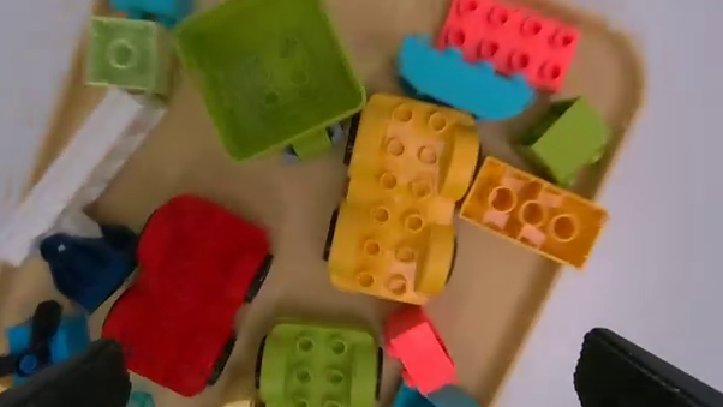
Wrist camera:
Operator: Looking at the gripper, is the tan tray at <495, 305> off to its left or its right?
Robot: right
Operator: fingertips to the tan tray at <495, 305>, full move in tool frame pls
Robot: 78 millimeters right / 94 millimeters down / 128 millimeters forward
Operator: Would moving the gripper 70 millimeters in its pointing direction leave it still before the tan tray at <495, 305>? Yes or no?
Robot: yes
